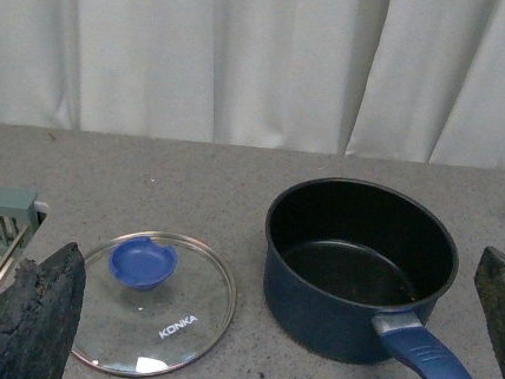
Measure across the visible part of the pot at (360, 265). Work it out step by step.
Actual size ≈ 13.7 cm
Opposite edges: (371, 363), (450, 237)
Size in pixels = √((450 - 371)² + (363 - 237)²) = 149 px
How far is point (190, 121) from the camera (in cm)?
69.6
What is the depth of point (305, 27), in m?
0.598
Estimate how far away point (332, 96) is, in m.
0.650
